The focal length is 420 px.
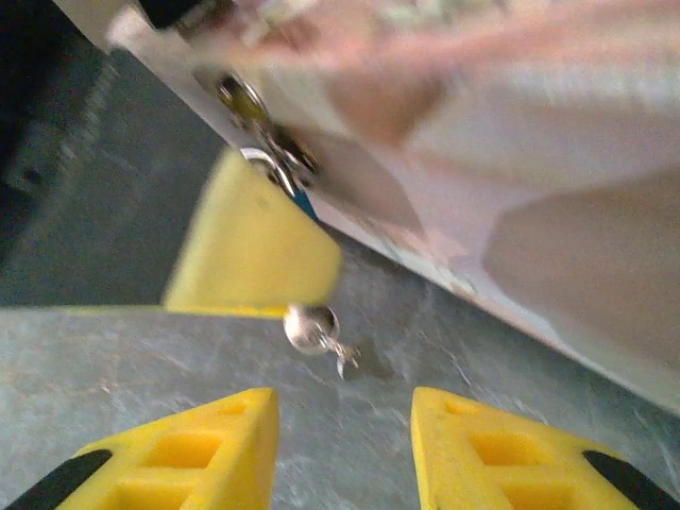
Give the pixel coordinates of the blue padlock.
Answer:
(304, 203)

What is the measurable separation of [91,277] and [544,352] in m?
0.127

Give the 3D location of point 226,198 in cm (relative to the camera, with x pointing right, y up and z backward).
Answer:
(-2.4, 1.1, -8.5)

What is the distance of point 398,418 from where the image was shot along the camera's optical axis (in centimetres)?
14.5

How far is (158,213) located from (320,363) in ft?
0.352

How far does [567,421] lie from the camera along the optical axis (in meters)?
0.119

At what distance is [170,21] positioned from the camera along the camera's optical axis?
0.125 m

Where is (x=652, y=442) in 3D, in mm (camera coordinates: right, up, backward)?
(81, -50, -108)

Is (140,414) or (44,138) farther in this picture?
(140,414)

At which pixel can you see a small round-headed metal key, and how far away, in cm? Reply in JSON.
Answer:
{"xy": [316, 329], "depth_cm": 11.0}

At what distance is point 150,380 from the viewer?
0.221 meters

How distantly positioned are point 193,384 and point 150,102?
157mm

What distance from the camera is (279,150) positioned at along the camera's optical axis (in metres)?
0.108

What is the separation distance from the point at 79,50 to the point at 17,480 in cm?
26.7

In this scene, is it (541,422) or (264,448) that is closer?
(264,448)

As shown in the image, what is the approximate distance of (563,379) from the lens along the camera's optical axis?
125 mm

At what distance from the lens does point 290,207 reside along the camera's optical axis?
9.2 centimetres

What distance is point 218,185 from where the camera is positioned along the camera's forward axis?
85 millimetres

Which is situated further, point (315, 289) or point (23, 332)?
point (23, 332)
